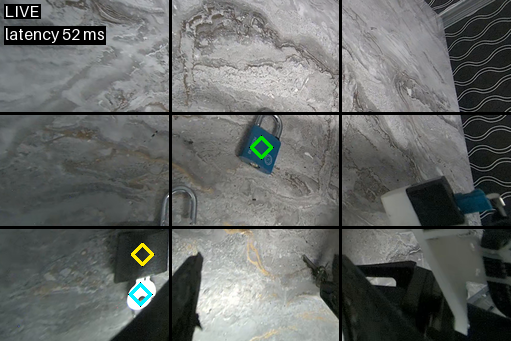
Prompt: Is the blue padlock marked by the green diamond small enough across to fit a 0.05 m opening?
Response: Yes.

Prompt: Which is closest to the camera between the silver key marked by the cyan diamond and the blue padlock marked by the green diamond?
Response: The silver key.

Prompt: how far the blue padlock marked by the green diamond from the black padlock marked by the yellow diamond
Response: 0.123 m.

